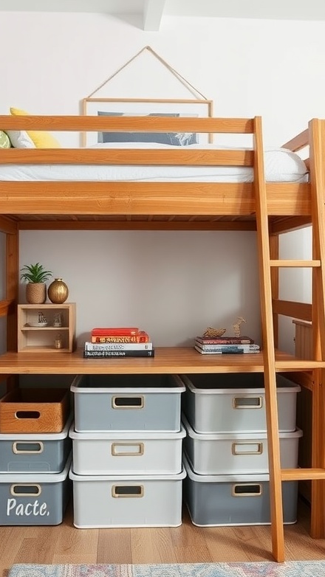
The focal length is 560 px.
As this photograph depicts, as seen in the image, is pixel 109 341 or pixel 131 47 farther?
pixel 131 47

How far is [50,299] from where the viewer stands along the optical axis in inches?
105

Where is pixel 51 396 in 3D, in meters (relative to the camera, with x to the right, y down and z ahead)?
(-0.55, 0.53, 2.75)

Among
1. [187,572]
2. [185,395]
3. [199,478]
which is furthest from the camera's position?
[185,395]

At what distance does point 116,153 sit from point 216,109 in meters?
1.00

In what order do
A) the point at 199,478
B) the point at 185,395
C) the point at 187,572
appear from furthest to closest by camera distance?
1. the point at 185,395
2. the point at 199,478
3. the point at 187,572

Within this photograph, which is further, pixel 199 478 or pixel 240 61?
pixel 240 61

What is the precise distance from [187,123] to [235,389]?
3.45 ft

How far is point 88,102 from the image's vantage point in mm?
2831

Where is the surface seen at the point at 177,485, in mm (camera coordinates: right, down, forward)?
(59, 779, 2220)

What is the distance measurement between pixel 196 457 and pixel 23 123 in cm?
145

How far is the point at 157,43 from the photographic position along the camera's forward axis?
288 cm

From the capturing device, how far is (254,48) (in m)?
2.93

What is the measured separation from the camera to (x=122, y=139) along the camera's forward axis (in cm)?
276

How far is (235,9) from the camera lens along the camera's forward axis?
9.35ft

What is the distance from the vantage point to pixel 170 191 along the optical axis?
6.94 feet

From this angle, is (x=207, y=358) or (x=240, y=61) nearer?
(x=207, y=358)

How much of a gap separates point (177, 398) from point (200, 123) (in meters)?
1.07

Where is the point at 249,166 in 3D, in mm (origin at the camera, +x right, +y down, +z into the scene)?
(328, -462, 2145)

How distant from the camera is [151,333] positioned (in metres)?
2.88

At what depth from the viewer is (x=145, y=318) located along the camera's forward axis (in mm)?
2875

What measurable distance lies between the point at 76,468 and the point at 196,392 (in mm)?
561

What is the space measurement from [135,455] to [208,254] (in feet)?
3.70
